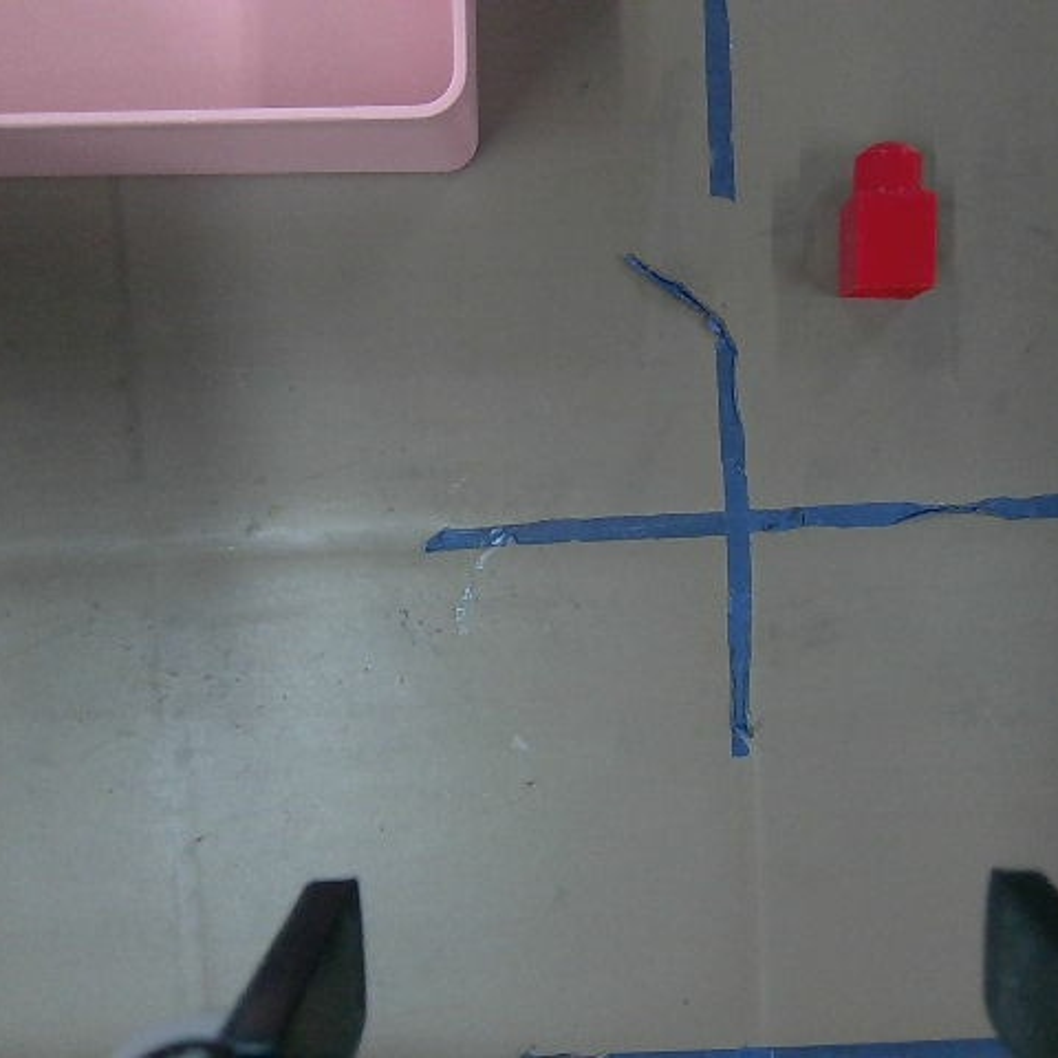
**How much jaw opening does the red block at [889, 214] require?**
1.4 inches

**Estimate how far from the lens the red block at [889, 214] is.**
15.5 inches

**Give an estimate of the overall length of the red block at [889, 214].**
2.3 inches

